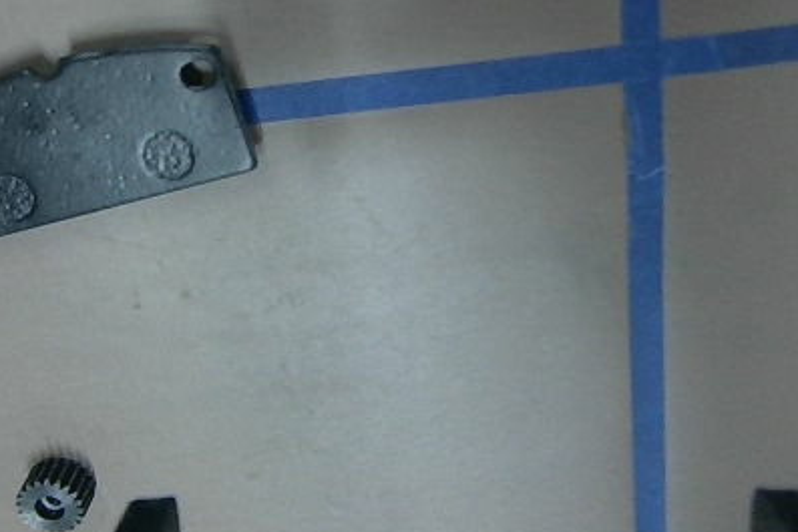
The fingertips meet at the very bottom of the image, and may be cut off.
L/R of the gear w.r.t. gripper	Left
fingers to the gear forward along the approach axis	12.5 cm
